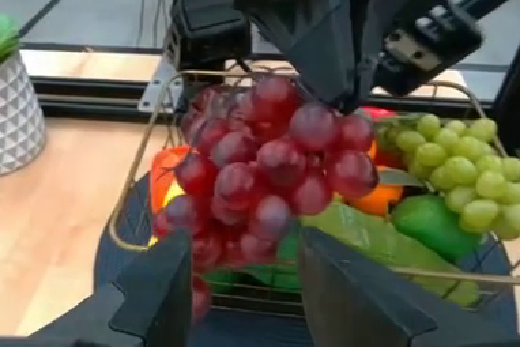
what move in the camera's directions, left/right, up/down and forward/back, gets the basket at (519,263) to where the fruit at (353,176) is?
23.1 cm left, 8.1 cm up, 22.9 cm back

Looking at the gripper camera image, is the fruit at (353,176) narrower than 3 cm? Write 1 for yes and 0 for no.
1

